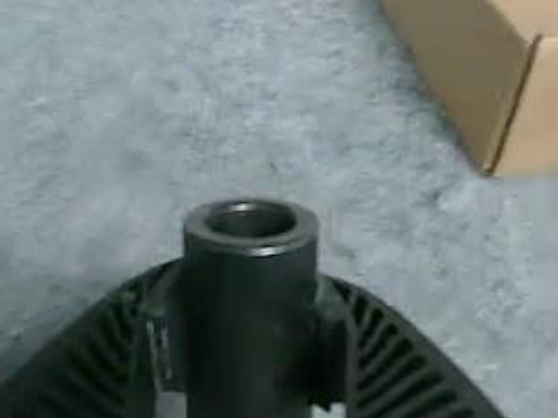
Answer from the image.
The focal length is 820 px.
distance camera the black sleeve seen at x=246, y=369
approx. 11.4 cm

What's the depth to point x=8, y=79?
approx. 26.3 cm

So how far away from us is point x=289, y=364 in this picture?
approx. 11.6 cm

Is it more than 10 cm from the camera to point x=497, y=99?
yes

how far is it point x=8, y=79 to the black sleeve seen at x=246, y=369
approx. 18.2 cm

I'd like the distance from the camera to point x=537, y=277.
approx. 22.4 cm

